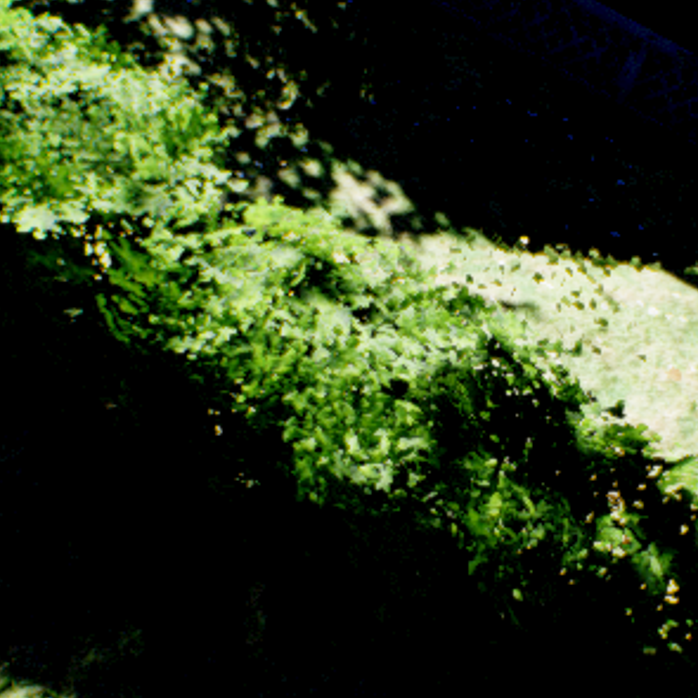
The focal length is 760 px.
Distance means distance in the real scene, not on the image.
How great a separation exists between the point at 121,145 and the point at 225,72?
16.0 ft

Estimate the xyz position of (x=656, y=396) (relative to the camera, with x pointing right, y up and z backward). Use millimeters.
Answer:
(2336, -357, -5376)

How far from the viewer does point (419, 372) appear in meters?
3.24

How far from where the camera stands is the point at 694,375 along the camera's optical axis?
18.5 feet

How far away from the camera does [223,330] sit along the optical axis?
3350 millimetres

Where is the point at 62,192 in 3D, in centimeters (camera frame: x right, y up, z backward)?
(-122, 68, -378)

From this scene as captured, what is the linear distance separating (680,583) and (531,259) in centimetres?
415

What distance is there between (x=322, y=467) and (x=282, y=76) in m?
6.39

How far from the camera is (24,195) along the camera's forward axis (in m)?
3.76

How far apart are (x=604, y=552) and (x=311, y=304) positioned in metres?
1.72

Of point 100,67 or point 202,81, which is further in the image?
point 202,81

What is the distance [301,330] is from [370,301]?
51 cm

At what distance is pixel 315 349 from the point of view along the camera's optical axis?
3.73 metres

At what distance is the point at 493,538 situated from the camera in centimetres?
277

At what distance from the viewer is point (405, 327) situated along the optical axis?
3.50 m

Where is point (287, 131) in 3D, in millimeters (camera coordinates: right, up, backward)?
(-505, 2082, -7774)

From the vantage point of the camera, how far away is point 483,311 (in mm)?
3623

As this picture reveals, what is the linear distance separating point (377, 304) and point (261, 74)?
552 centimetres

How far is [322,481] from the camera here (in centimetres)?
309
